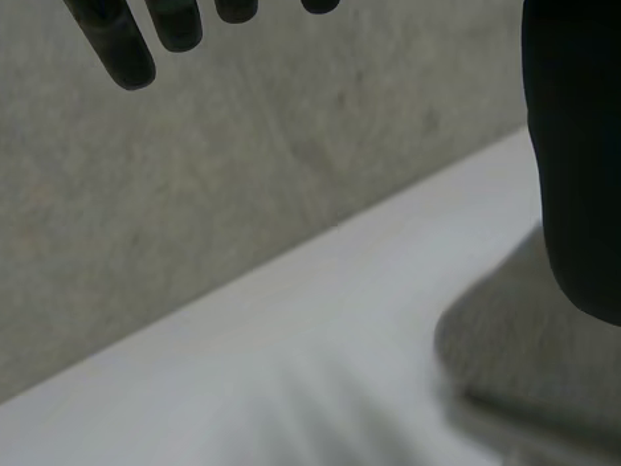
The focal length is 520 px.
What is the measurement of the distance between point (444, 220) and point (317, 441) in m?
0.305

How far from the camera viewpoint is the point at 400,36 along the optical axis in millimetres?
688

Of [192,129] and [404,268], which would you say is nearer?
[404,268]

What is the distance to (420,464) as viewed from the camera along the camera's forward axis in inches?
10.18

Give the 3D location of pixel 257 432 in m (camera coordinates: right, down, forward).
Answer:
(-0.034, 0.129, 0.343)

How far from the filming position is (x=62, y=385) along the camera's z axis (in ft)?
1.894

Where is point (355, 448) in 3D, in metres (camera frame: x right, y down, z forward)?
(0.025, 0.118, 0.290)

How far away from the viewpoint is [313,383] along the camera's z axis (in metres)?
0.368

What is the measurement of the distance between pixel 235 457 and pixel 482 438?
6.10 inches

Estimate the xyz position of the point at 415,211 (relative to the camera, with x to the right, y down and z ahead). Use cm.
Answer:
(12.5, -2.6, 61.4)

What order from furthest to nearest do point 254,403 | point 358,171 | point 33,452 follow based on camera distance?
1. point 358,171
2. point 33,452
3. point 254,403

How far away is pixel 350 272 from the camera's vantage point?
52.7cm

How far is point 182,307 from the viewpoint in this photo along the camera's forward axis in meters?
0.652

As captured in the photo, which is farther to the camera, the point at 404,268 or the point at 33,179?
the point at 33,179

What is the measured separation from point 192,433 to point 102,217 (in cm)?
32.5

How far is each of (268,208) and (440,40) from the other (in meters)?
0.337

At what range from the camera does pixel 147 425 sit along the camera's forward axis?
414 millimetres

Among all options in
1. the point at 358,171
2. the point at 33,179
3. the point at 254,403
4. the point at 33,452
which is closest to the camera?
the point at 254,403

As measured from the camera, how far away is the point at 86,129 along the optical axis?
593 mm

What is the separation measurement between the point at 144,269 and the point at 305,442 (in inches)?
15.16

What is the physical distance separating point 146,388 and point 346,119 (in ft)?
1.324

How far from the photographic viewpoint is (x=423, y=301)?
40.8 centimetres

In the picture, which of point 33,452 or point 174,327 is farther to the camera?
point 174,327
